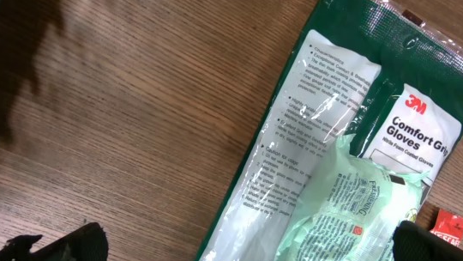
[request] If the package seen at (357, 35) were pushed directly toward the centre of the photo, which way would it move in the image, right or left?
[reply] left
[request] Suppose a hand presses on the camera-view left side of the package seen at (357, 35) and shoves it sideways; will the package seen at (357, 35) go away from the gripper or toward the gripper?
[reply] away from the gripper
